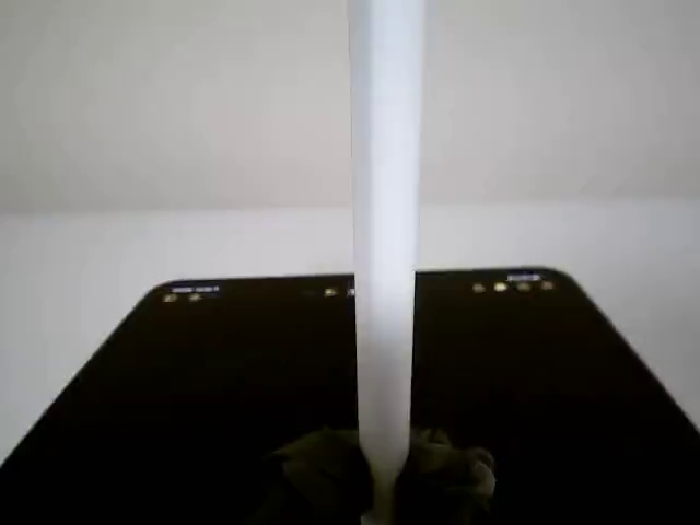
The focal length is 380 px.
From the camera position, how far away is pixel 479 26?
24.1 cm

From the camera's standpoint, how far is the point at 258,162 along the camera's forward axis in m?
0.28

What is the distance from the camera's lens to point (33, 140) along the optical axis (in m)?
0.29

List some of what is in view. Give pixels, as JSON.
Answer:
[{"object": "pencil", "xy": [386, 240]}]

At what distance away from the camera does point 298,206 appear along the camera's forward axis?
0.967 ft

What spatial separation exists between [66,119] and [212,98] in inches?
4.44

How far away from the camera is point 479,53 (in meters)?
0.25

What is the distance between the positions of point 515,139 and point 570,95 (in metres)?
0.04

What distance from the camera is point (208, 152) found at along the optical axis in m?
0.28

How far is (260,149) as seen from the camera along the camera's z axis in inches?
11.00

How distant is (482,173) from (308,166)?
127 mm

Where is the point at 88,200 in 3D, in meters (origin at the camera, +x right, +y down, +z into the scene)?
(-0.186, -0.069, 0.306)

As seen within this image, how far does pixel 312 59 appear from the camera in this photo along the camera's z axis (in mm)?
252

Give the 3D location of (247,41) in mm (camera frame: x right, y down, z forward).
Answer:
(-47, -161, 250)

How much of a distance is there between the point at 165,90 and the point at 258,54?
2.77 inches
